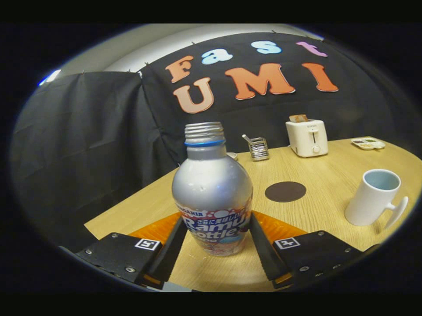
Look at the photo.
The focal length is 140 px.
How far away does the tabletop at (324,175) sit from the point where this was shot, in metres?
0.300m

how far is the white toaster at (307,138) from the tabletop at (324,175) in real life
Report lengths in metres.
0.206m

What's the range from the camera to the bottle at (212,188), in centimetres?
9.3cm

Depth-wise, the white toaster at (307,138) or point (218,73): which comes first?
the white toaster at (307,138)

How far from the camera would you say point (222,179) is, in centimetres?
9.6cm

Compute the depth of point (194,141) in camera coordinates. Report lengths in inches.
3.9in

